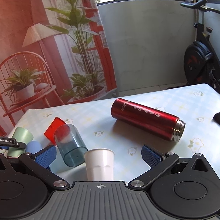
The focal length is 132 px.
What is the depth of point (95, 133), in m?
0.370
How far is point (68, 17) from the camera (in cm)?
69.7
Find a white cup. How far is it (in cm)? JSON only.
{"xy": [99, 165], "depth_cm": 22.7}
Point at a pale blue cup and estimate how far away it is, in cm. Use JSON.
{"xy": [34, 146], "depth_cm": 30.3}
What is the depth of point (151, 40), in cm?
107.3
